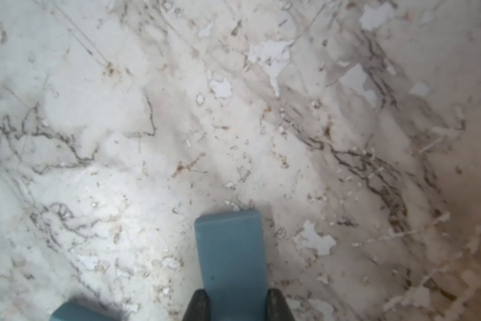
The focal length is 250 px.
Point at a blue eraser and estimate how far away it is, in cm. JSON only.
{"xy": [233, 270], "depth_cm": 9.1}
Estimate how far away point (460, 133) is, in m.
0.095
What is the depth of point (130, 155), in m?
0.097
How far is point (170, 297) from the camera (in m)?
0.100
